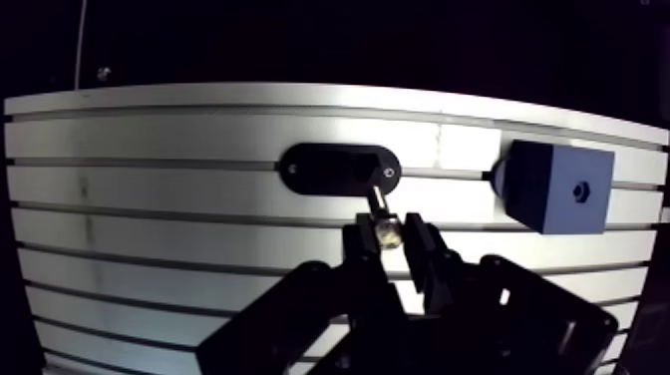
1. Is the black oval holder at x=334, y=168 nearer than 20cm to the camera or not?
No.
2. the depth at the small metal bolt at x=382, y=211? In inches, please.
7.3in.
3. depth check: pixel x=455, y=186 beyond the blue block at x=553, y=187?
Yes.
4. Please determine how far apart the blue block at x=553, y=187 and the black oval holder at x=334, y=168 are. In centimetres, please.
18.4cm.
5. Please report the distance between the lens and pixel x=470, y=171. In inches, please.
13.4in.
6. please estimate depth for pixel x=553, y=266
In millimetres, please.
355mm.
